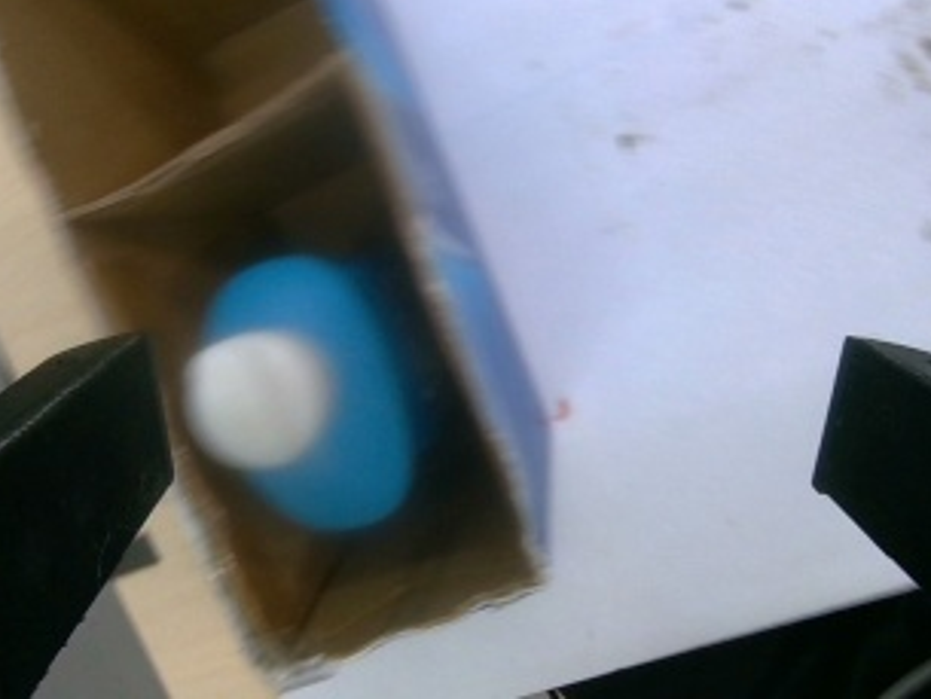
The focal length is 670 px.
Relative to the box @ (148, 141), how far left/right, up/down and forward/back is the white cap @ (260, 386), using the camera's directions? Answer in mm.
70 millimeters to the right, then 87 millimeters down, then 104 millimeters back
Does the white cap @ (260, 386) come in wider than 20 millimeters? Answer yes or no.
Yes
